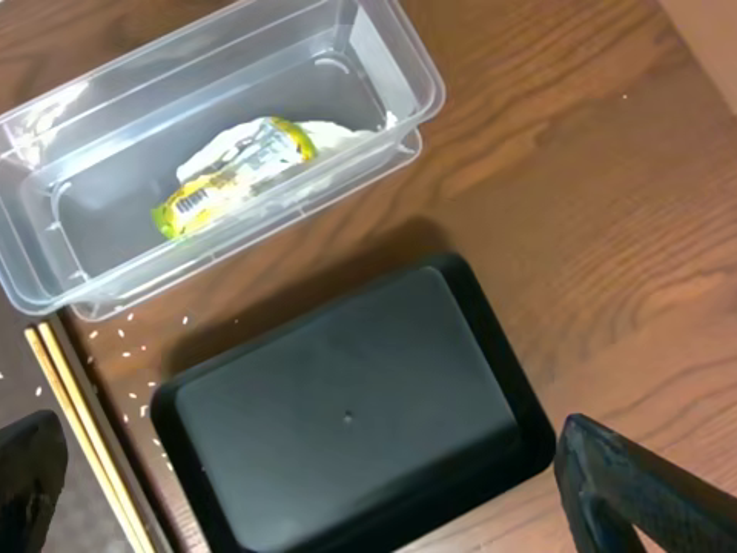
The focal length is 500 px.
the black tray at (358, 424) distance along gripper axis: 0.247 meters.
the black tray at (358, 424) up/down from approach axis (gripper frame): Down by 0.209 meters.
